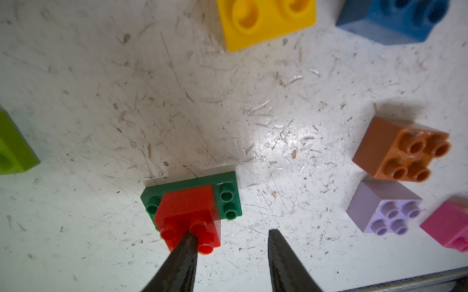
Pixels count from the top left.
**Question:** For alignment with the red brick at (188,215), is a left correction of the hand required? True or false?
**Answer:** true

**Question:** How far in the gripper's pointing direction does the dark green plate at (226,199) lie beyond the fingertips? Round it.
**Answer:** 2 centimetres

